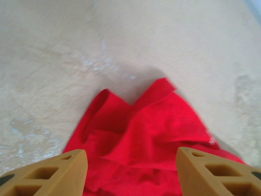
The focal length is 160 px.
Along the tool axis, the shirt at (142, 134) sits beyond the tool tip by 6.7 cm.
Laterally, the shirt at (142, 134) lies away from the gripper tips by 1.4 cm right.
